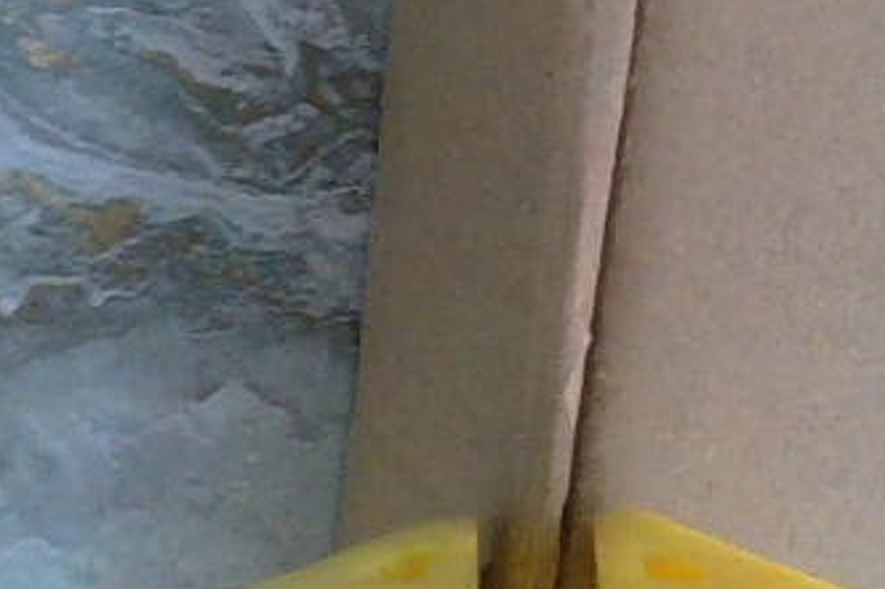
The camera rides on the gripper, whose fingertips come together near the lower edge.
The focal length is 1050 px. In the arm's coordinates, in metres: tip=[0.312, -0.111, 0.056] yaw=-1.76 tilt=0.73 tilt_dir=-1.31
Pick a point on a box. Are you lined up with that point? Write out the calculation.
Box: at (862, 211)
Where the gripper would land if it went straight down: (396, 489)
Offset right in the picture ≈ 0.030 m
Offset up in the picture ≈ 0.031 m
Picture right, in the arm's axes = (cos(yaw), sin(yaw)) = (cos(-1.76), sin(-1.76)) = (-0.188, -0.982)
Picture up, in the arm's axes = (-sin(yaw), cos(yaw)) = (0.982, -0.188)
Move = offset right * picture right + offset up * picture up = 0.030 * (-0.188, -0.982) + 0.031 * (0.982, -0.188) = (0.025, -0.035) m
New position = tip + move = (0.312, -0.111) + (0.025, -0.035) = (0.337, -0.146) m
Distance to move = sqrt(0.025^2 + (-0.035)^2) = 0.043 m
Lined up (within 0.02 m)? 0.043 >= 0.02, so no
